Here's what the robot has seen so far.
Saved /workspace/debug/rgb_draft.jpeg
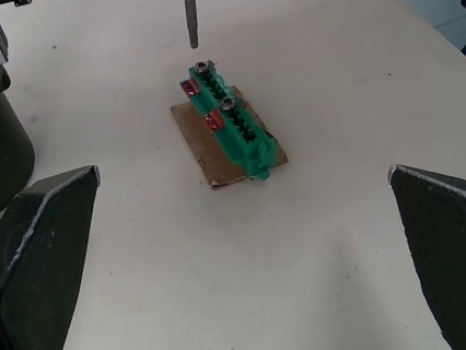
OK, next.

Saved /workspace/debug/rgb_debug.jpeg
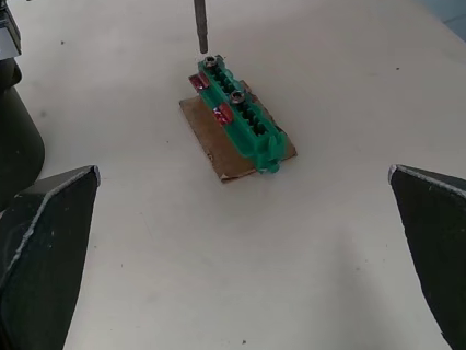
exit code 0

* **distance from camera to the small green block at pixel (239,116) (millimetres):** 139
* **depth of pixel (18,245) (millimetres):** 63
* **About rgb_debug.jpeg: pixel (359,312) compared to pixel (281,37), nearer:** pixel (359,312)
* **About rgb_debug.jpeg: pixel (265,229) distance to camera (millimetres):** 131
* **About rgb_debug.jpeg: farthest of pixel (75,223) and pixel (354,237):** pixel (354,237)
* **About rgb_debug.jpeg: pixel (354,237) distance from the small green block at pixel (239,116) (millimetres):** 51
